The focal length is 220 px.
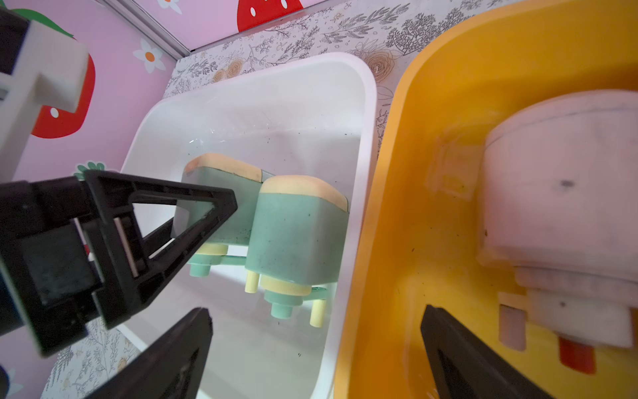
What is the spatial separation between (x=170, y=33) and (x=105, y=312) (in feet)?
1.979

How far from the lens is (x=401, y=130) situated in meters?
0.136

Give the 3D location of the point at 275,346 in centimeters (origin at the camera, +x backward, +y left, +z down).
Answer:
(-20.6, 3.6, 13.0)

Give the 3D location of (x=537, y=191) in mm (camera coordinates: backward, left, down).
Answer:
(-82, -82, -1)

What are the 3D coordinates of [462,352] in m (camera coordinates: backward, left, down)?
(-0.071, -0.046, 0.046)

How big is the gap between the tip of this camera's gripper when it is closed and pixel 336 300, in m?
0.029

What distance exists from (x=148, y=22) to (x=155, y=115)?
0.985ft

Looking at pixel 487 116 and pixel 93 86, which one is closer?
pixel 487 116

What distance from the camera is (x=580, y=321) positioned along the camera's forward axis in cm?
7.7

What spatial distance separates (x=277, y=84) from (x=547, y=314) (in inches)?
9.27

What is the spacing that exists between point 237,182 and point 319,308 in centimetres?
11.4

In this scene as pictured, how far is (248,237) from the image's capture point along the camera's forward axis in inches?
6.91

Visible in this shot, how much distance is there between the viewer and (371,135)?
140 mm

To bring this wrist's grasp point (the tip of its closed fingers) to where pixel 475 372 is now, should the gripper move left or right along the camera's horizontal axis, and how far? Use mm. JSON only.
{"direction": "right", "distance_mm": 46}

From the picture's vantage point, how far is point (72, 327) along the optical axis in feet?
0.334

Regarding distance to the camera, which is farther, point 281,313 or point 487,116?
point 487,116

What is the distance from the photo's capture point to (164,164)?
0.358m

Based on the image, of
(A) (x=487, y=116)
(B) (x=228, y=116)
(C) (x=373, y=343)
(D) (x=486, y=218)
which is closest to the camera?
(D) (x=486, y=218)

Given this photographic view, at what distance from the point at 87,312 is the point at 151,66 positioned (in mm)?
583

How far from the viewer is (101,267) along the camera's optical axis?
0.106 meters

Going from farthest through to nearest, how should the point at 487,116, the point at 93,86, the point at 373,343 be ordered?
the point at 93,86 → the point at 487,116 → the point at 373,343

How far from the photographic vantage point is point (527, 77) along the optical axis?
14.0 cm

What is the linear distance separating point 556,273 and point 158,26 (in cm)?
69.8

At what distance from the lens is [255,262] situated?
0.146m

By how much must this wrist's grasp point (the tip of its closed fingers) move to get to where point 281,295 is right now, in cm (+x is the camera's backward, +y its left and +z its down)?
(-4.6, 2.2, 0.8)

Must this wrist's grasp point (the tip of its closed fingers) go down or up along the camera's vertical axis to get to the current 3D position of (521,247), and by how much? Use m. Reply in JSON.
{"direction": "up", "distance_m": 0.033}
